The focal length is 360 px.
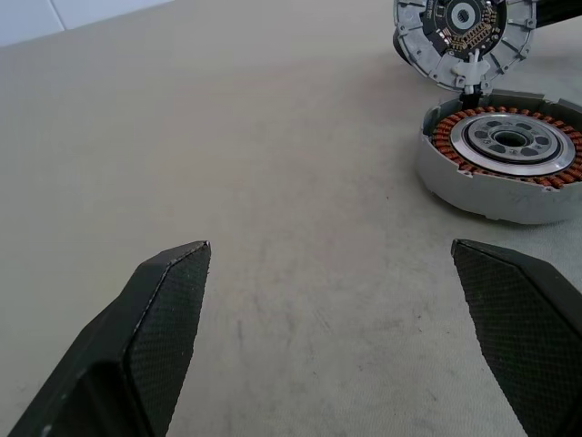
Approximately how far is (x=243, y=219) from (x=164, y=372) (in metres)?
0.132

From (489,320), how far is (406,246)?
0.296ft

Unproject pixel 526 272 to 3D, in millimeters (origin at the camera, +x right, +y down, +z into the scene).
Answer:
(48, 11, 73)

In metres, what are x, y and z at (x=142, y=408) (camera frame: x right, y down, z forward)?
(-0.026, 0.033, 0.062)

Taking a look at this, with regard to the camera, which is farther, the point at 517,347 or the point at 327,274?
the point at 327,274

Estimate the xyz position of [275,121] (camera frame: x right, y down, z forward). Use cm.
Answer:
(-1.2, -7.4, 27.1)

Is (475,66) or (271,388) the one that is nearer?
(271,388)

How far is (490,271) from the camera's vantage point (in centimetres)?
8.4

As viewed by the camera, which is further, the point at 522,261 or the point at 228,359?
the point at 228,359

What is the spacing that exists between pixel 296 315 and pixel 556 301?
103 mm

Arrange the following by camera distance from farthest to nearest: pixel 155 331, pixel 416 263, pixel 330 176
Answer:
pixel 330 176, pixel 416 263, pixel 155 331

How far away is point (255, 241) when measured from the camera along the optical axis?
18.6cm

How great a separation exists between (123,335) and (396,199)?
0.166 metres

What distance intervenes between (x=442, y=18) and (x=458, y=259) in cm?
18.2

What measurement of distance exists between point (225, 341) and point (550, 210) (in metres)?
0.155

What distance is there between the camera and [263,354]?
0.466 feet

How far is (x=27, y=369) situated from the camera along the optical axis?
0.146m

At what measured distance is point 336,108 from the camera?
10.93 inches

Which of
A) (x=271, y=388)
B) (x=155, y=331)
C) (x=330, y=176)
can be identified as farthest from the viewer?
(x=330, y=176)

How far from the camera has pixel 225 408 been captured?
12.9cm

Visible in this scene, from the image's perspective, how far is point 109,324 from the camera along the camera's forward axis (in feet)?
0.205

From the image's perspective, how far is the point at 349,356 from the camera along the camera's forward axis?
0.138m

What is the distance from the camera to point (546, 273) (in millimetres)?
72
